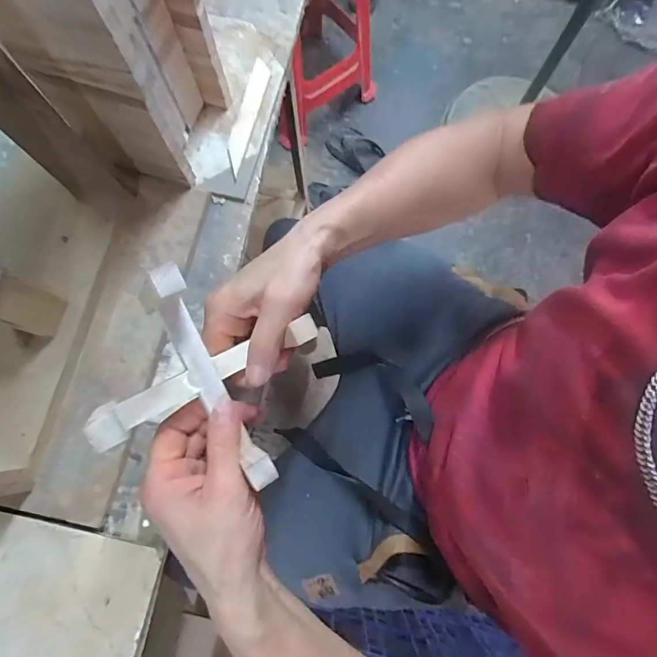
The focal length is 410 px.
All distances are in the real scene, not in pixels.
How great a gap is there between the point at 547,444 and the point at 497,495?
61 mm

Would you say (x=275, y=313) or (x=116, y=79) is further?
(x=116, y=79)

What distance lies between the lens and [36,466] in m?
0.465

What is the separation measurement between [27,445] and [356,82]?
1273 mm

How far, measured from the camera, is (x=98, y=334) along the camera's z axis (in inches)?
19.93

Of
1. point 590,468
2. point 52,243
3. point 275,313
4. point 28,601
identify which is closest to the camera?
point 590,468

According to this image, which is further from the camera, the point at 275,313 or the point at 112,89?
the point at 112,89

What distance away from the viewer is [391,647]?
0.732 meters

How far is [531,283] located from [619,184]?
1073 millimetres

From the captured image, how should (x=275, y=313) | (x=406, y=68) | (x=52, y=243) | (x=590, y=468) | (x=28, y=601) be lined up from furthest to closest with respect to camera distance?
(x=406, y=68) → (x=52, y=243) → (x=28, y=601) → (x=275, y=313) → (x=590, y=468)

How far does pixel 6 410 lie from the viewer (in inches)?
18.65

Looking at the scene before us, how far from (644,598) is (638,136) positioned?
24.4 centimetres

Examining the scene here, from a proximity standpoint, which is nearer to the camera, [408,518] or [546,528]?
[546,528]

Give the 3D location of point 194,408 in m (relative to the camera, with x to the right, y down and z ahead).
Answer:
(-0.104, 0.061, 0.311)

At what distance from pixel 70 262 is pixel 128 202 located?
11.0 cm

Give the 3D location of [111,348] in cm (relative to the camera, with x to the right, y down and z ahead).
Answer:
(-27.5, 2.6, 50.9)

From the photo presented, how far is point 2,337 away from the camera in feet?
1.651

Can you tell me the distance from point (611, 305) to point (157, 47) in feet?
1.762

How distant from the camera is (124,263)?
0.539 m

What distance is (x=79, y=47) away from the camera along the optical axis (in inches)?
14.87

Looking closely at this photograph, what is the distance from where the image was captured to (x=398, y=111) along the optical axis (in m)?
1.345

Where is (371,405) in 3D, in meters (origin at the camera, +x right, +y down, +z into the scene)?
(0.058, 0.105, 0.554)

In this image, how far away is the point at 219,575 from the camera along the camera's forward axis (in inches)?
10.20
